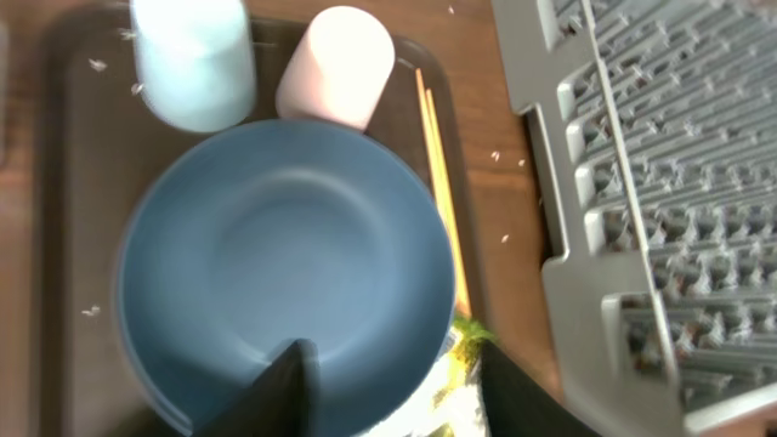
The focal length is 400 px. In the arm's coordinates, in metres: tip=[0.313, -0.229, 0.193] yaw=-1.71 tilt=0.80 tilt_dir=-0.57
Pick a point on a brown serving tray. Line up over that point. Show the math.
Brown serving tray: at (109, 147)
Spot straight below the gripper: (275, 333)
Offset right in the picture: about -0.114 m
Offset up in the picture: about 0.115 m
Picture right, in the arm's axes = (cos(yaw), sin(yaw)) = (cos(-1.71), sin(-1.71)) = (-0.139, -0.990)
Picture up, in the arm's axes = (-sin(yaw), cos(yaw)) = (0.990, -0.139)
Move = offset right * picture right + offset up * picture up = -0.114 * (-0.139, -0.990) + 0.115 * (0.990, -0.139) = (0.130, 0.097) m
New position = tip + move = (0.313, -0.229) + (0.130, 0.097) = (0.443, -0.132) m
Length of the move = sqrt(0.130^2 + 0.097^2) = 0.162 m
Lined up to begin with (within 0.02 m)? 0.162 >= 0.02, so no
